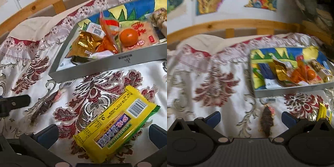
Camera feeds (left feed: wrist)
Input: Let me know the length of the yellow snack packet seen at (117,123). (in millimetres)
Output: 106 millimeters
